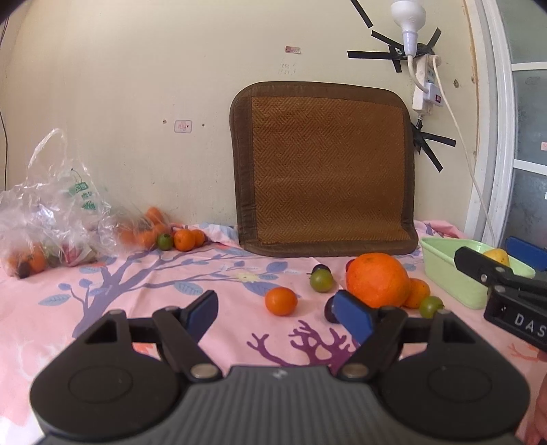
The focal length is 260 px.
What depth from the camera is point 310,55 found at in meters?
0.406

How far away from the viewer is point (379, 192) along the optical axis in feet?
1.617

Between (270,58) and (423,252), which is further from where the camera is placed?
(270,58)

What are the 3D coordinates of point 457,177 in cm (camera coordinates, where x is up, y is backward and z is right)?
(15.4, -54.6, 47.3)

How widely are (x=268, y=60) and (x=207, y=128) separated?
0.178m

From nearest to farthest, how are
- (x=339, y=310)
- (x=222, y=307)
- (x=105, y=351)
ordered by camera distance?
(x=105, y=351) → (x=339, y=310) → (x=222, y=307)

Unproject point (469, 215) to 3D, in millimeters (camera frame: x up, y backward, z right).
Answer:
(58, -580, 544)

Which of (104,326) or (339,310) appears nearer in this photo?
(104,326)

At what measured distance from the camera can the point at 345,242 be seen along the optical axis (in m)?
0.466

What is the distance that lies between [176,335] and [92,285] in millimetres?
257

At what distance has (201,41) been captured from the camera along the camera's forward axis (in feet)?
1.190

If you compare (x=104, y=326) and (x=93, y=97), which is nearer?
(x=104, y=326)

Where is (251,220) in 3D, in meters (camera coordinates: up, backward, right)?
(0.028, -0.479, -0.053)

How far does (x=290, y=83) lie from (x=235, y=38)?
5.70 inches

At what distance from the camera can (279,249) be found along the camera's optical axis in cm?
42.7

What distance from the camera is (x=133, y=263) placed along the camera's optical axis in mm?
323

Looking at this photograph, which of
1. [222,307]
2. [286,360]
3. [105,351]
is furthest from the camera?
[222,307]

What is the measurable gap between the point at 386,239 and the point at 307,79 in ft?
1.166

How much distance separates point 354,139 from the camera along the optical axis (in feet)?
1.505

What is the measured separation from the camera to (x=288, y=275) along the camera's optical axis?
0.333 metres

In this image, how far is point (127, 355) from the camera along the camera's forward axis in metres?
0.058

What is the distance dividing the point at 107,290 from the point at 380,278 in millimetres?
298

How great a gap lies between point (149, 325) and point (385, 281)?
0.683ft
